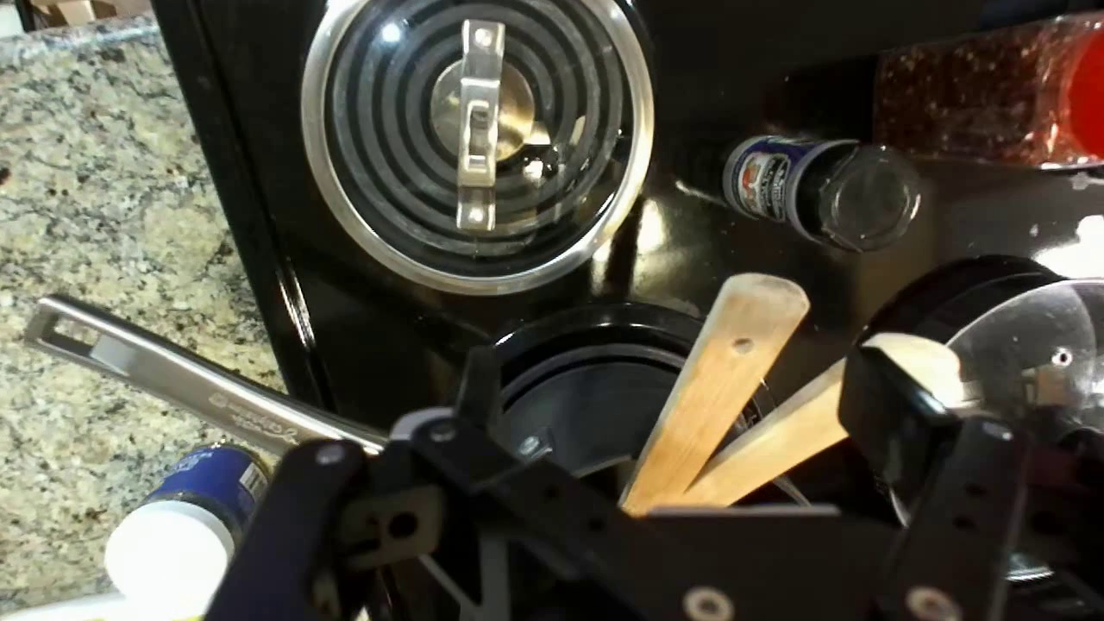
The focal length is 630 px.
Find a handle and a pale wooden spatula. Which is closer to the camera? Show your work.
Handle: pixel (254, 412), depth ≈ 25.1 cm
Pale wooden spatula: pixel (761, 307), depth ≈ 19.3 cm
Compare the depths: 19.3 < 25.1
Closer: pale wooden spatula
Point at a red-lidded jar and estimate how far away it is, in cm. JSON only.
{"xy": [990, 96], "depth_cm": 27.5}
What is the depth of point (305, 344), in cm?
36.2
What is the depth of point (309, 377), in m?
0.366
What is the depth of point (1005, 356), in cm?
39.1
